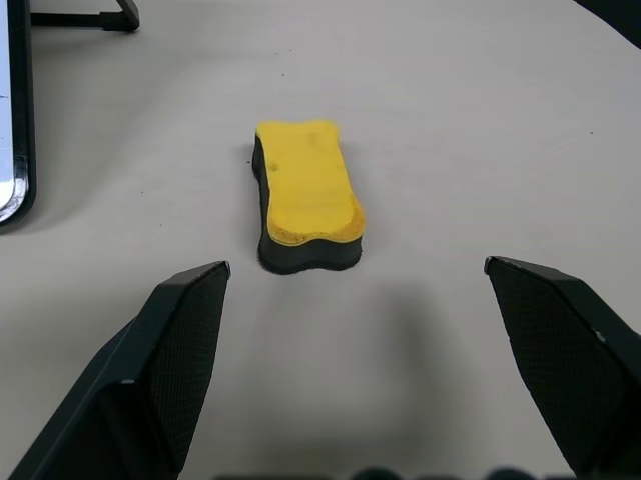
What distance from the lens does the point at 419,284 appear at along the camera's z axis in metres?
0.14

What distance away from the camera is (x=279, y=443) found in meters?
0.10

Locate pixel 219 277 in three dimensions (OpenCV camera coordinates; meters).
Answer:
(-0.023, 0.009, 0.095)

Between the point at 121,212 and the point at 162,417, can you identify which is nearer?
the point at 162,417

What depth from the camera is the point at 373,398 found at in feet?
0.36

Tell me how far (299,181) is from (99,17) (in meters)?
0.18

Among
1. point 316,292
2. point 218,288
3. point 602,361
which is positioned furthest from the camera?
point 316,292

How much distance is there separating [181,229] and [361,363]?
0.254 ft

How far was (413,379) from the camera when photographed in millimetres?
114

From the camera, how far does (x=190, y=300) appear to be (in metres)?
0.07

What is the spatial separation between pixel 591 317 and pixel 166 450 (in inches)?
2.95

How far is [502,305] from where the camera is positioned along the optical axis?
98 millimetres

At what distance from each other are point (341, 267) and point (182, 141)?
3.53 inches

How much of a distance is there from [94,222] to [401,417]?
11.8cm

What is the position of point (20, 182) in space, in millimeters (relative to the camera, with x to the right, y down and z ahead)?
(-97, -19, 128)

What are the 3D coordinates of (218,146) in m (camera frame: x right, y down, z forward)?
(-0.042, -0.040, 0.170)

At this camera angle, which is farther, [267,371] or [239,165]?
[239,165]

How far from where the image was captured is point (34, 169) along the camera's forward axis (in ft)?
0.43

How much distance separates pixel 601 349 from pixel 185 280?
75mm

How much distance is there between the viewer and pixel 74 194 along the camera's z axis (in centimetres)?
14.4

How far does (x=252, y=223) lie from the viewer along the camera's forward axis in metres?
0.15

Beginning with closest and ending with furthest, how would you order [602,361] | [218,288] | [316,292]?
[602,361] → [218,288] → [316,292]

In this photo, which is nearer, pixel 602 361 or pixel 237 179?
pixel 602 361
